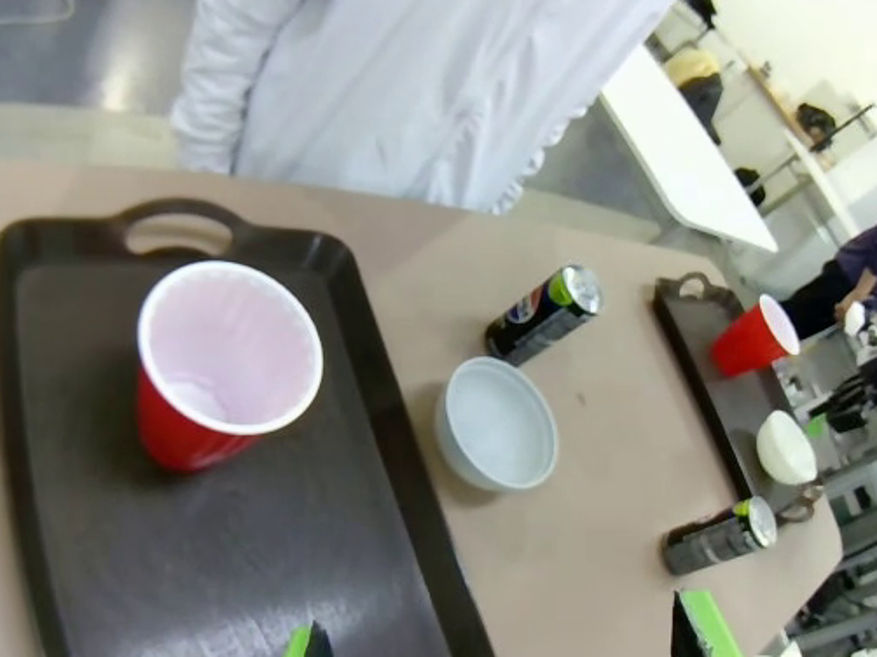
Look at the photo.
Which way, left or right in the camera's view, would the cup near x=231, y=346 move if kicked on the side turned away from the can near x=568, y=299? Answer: right
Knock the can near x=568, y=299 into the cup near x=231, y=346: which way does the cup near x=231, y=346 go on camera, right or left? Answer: left
